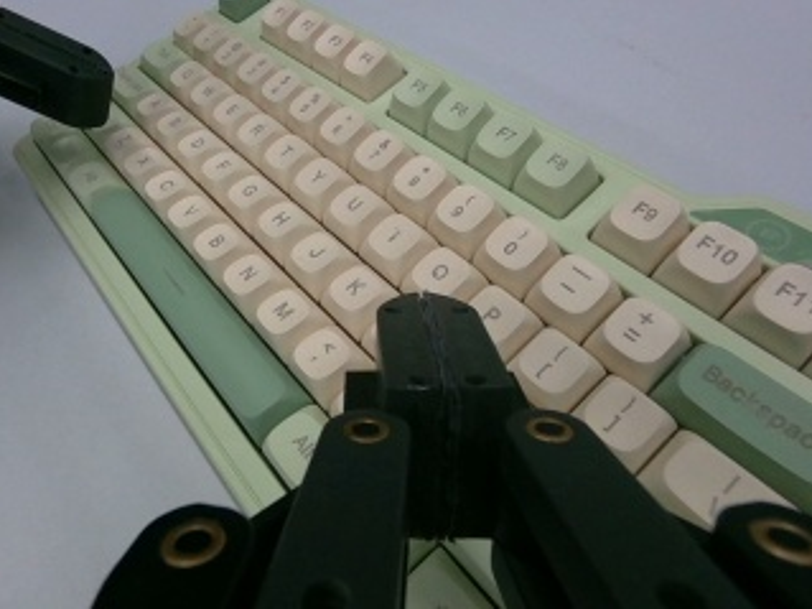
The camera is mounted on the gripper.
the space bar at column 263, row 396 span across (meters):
0.017
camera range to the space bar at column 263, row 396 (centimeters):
14.2
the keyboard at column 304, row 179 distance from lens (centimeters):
18.1
